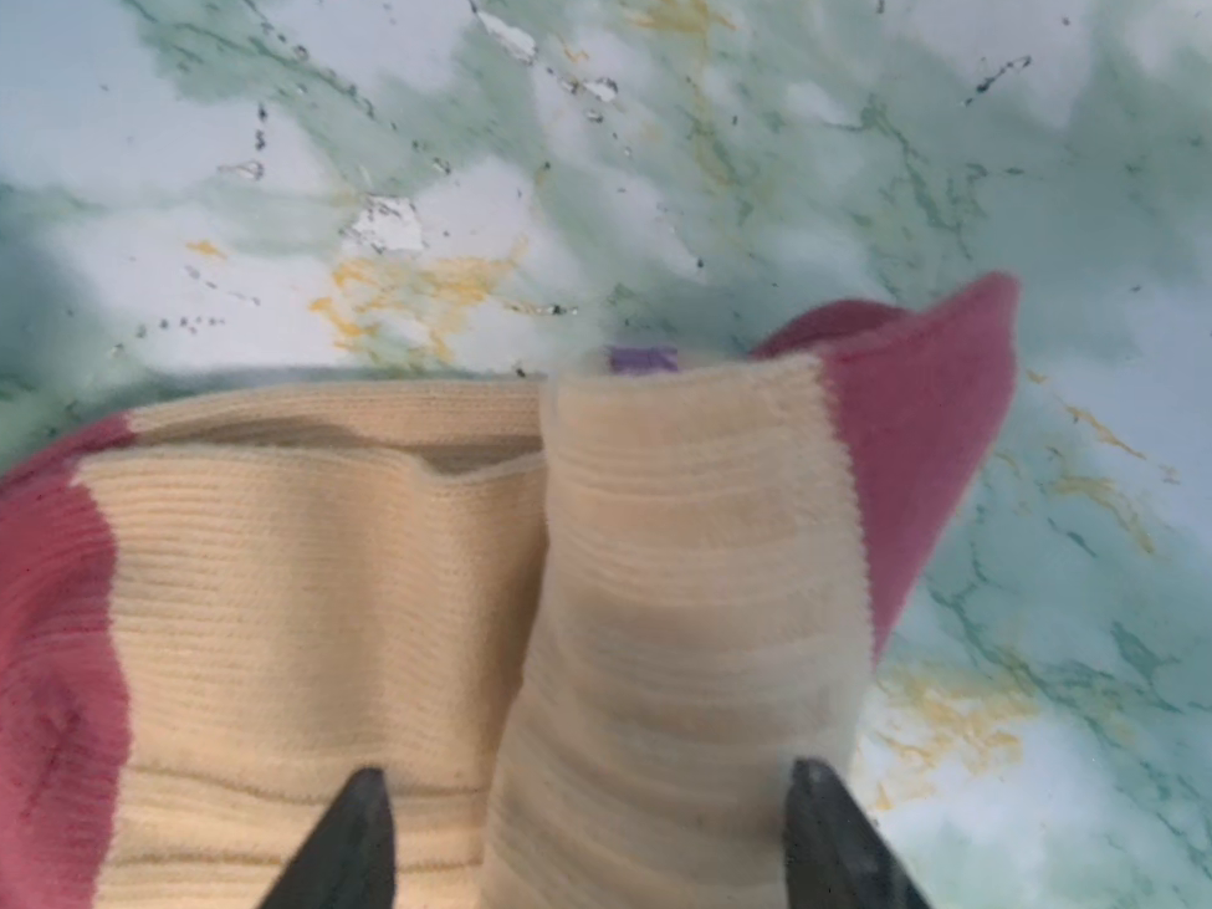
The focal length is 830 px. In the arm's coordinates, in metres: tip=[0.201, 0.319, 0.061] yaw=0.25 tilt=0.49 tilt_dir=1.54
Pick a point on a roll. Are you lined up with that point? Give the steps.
Roll: at (683, 621)
Where the gripper would land: (563, 774)
Error right in the picture: about 0.013 m
Error up in the picture: about 0.019 m
Picture right, in the arm's axes = (cos(yaw), sin(yaw)) = (cos(0.25), sin(0.25)) = (0.969, 0.247)
Picture up, in the arm's axes = (-sin(yaw), cos(yaw)) = (-0.247, 0.969)
Move = error right * picture right + error up * picture up = 0.013 * (0.969, 0.247) + 0.019 * (-0.247, 0.969) = (0.008, 0.022) m
Target = tip + move = (0.201, 0.319) + (0.008, 0.022) = (0.209, 0.341) m
Distance to move = sqrt(0.008^2 + 0.022^2) = 0.023 m
Lined up (within 0.02 m)? 0.023 >= 0.02, so no
